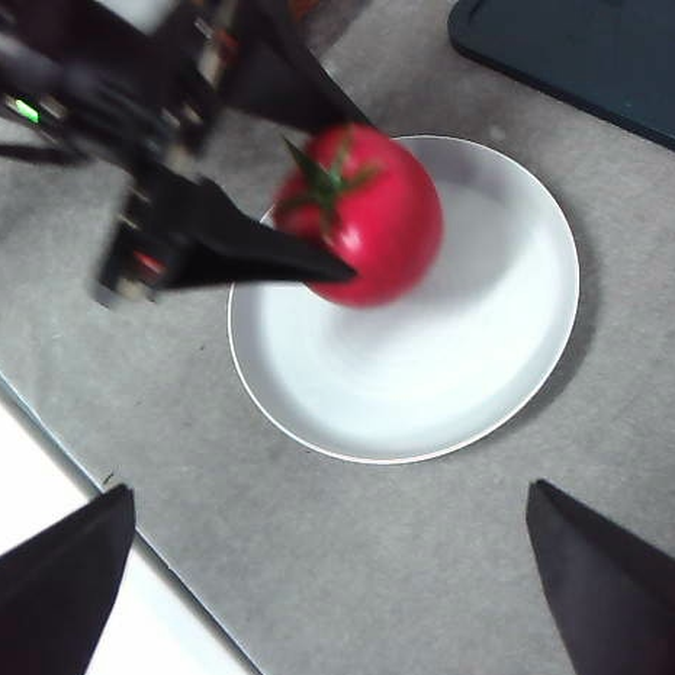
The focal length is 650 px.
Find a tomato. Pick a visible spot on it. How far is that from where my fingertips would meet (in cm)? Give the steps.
Where the fingertips would meet: pixel (336, 503), depth ≈ 12.3 cm
Tomato: pixel (363, 218), depth ≈ 27.7 cm
Forward = object depth − fingertip depth = 27.7 − 12.3 = 15.4 cm
Right of the fingertips ≈ 1.3 cm
Down from the fingertips ≈ -8.4 cm
Total distance = √(forward² + right² + down²) = √(15.4² + 1.3² + (-8.4)²) = 17.6 cm
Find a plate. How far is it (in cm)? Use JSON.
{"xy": [494, 365], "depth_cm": 32.6}
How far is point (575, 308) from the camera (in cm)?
30.8
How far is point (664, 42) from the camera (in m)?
0.354
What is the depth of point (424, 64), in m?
0.406
